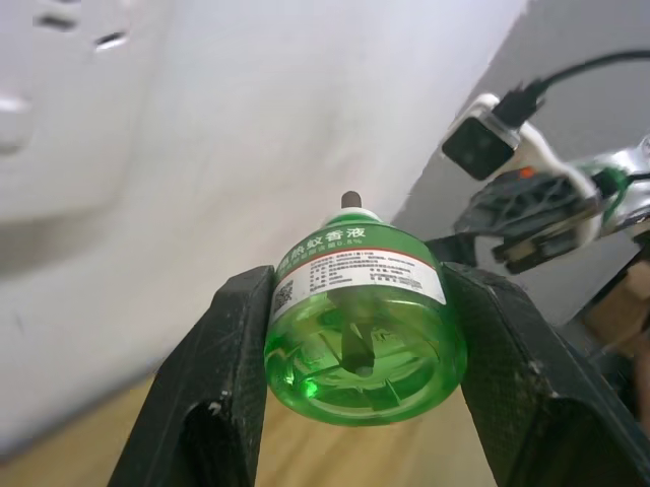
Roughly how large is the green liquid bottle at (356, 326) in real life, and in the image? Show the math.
Physical size ≈ 4.9 cm
Edge pixels: (285, 254), (434, 406)
Size in the image = √((434 − 285)² + (406 − 254)²) = 213 px
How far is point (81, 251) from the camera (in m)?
0.178
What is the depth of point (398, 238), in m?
0.090
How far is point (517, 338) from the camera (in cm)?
6.4
